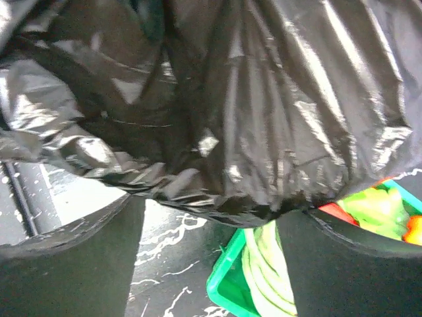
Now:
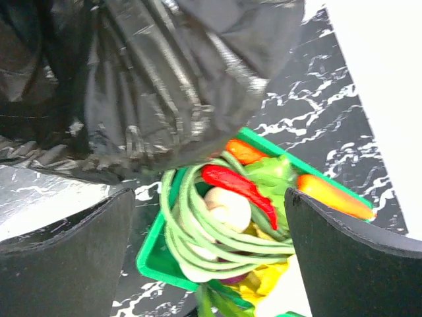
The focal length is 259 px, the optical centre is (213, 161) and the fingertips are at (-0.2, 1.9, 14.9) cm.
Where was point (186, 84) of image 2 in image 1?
[372, 91]
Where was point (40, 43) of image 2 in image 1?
[162, 35]
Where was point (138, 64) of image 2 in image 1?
[298, 60]
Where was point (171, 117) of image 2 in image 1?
[337, 138]
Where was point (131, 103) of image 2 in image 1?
[283, 114]
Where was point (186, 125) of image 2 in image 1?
[362, 153]
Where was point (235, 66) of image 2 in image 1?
out of view
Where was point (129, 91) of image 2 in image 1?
[280, 97]
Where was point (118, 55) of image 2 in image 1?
[265, 48]
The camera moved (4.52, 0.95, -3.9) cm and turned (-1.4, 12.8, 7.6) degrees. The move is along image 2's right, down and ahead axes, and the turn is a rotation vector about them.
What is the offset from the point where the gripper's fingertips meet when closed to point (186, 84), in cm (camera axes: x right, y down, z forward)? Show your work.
Match in image 1: (372, 91)
Lens distortion: small
With the camera's turn undone = (372, 91) rotated by (1.4, -12.8, -7.6) degrees = (292, 76)
Parallax in x = 292 - 186 = 106 px
Pixels from centre = 292 - 213 = 79 px
Depth = (focal length * move right - pixels from centre * move ahead) / parallax = (259 * 4.52 - 79 * (-3.9)) / 106 = (1170.68 - (-308.1)) / 106 = 1478.78 / 106 = 14.0 cm
Right of the camera = (x - centre x) * depth / focal length = (186 - 213) * 14.0 / 259 = -1.5 cm
Down from the camera = (y - centre y) * depth / focal length = (84 - 161) * 14.0 / 259 = -4.2 cm
From the fingertips = (right, down, depth) - fingertips = (-1.5, -4.2, 14.0) - (-0.2, 1.9, 14.9) = (-1.3, -6.1, -0.9) cm
Is that point where the fingertips would close? no
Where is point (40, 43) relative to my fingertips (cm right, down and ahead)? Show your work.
Match in image 1: (162, 35)
Lens distortion: small
With the camera's turn undone = (162, 35) rotated by (1.4, -12.8, -7.6) degrees = (78, 29)
Parallax in x = 78 - 40 = 38 px
Pixels from centre = 78 - 213 = -135 px
Depth = (focal length * move right - pixels from centre * move ahead) / parallax = (259 * 4.52 - (-135) * (-3.9)) / 38 = (1170.68 - 526.5) / 38 = 644.18 / 38 = 17.0 cm
Right of the camera ≈ -11.6 cm
Down from the camera ≈ -7.8 cm
From the fingertips = (right, down, depth) - fingertips = (-11.6, -7.8, 17.0) - (-0.2, 1.9, 14.9) = (-11.4, -9.7, 2.1) cm
Is that point where the fingertips would close? no
